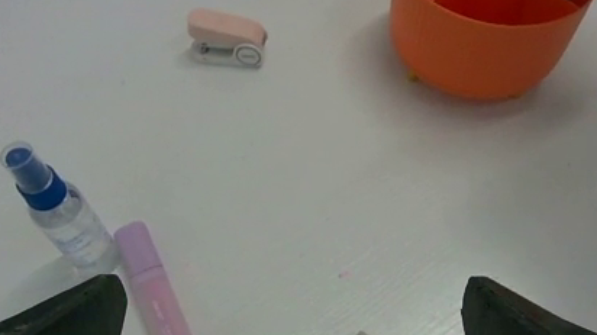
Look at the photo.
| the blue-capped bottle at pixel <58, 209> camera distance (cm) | 32 |
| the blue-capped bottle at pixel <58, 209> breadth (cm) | 3 |
